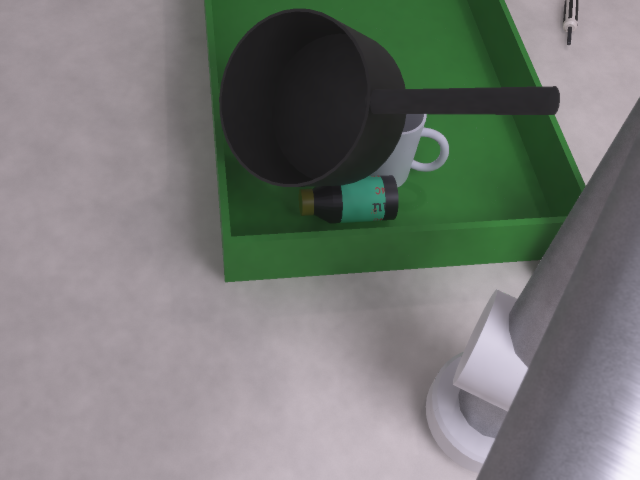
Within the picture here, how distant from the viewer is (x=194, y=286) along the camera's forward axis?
0.737 metres

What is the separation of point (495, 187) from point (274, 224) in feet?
0.908

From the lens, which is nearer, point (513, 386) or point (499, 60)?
point (513, 386)

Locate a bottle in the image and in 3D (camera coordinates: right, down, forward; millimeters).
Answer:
(352,201), at (35, -42, 760)

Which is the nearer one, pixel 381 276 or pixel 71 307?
pixel 71 307

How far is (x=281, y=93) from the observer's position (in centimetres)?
78.1

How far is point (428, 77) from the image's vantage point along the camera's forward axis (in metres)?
0.948

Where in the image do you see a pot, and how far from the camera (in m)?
[320, 101], 0.758 m

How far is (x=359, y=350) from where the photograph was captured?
0.714 metres

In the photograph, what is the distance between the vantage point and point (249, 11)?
98.8cm

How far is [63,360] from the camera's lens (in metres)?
0.678

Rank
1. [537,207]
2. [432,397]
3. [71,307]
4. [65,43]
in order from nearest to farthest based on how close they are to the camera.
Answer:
1. [432,397]
2. [71,307]
3. [537,207]
4. [65,43]

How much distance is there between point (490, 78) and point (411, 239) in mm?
352

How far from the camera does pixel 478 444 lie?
635 millimetres

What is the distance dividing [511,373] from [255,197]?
379mm

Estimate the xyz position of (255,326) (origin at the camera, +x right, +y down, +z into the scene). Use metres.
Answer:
(-0.066, 0.089, 0.718)

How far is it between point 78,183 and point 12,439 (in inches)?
11.65

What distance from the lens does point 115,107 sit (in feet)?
2.844

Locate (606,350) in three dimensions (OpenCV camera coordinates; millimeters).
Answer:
(107, 41, 259)
